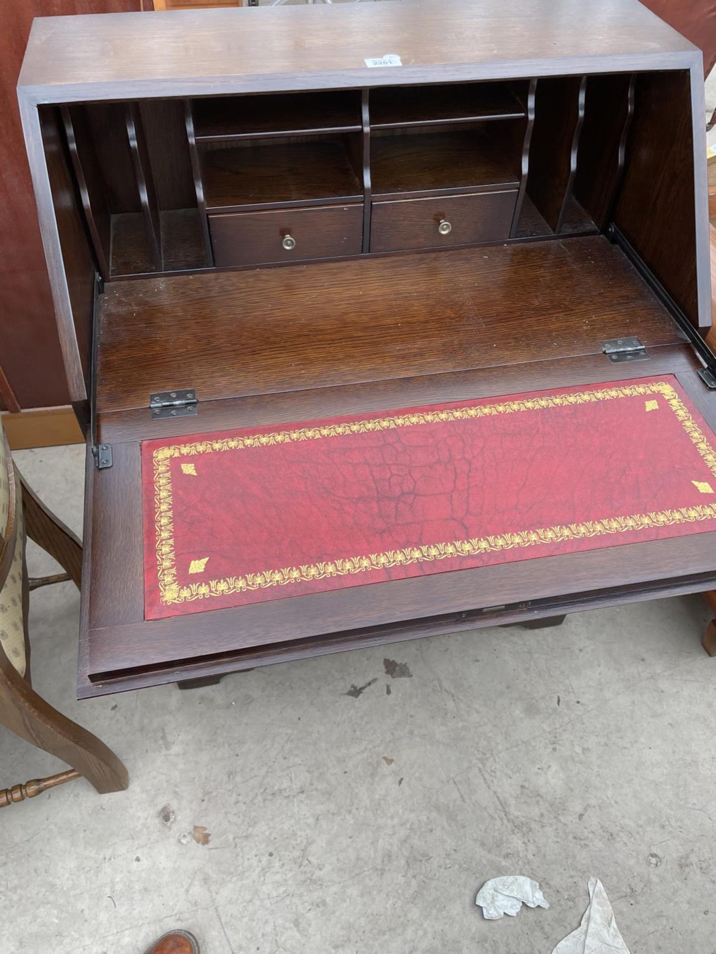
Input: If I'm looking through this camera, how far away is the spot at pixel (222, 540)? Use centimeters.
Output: about 112.6 centimeters
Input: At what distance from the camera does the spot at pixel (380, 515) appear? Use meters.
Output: about 1.152 meters
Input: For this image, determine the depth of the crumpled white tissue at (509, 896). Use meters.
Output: about 1.447 meters
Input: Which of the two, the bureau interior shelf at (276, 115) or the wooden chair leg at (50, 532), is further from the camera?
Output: the wooden chair leg
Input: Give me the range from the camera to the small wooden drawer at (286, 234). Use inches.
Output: about 53.3 inches
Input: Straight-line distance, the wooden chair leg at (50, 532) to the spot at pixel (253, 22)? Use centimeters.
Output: about 79.6 centimeters
